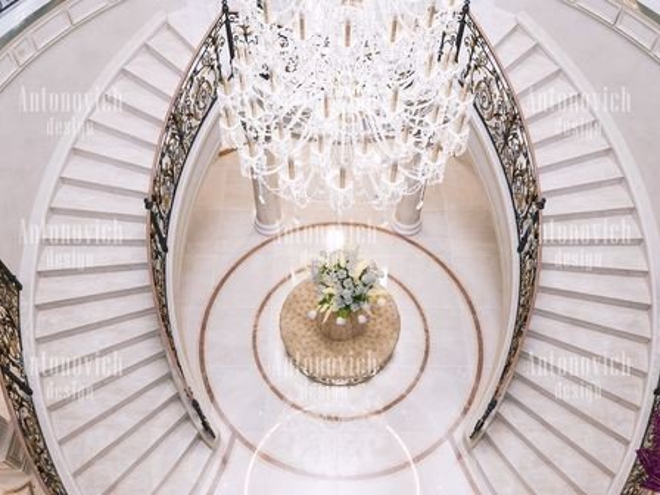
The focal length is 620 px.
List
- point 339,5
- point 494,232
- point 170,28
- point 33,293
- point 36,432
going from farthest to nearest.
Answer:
point 494,232 → point 170,28 → point 33,293 → point 36,432 → point 339,5

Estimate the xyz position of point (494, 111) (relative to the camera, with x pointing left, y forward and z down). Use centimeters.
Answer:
(-204, 769, -169)

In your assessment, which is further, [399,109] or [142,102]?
[142,102]

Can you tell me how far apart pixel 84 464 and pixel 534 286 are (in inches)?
201

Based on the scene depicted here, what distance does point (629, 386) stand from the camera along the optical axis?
6.91 meters

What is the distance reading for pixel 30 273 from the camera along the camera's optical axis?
23.5 ft

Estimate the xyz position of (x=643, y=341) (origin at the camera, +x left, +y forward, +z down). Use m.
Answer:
(-3.58, 7.10, 1.07)

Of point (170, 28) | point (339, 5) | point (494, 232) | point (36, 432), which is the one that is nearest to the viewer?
point (339, 5)

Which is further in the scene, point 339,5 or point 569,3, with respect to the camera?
point 569,3

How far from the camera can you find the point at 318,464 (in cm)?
778

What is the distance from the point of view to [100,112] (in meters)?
8.05

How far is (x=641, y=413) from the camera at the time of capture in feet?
21.9

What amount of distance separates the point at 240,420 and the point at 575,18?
685 centimetres

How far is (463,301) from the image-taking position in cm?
939

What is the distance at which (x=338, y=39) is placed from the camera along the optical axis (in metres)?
4.45

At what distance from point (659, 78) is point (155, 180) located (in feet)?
19.3

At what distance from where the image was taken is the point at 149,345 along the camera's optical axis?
730cm

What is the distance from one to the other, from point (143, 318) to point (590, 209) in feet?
18.5

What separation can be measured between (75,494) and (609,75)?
26.1ft

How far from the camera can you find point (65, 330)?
6960 millimetres

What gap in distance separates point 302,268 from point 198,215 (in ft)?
7.00

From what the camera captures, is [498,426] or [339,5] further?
[498,426]

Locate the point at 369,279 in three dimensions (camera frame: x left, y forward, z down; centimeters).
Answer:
(-49, 779, 40)
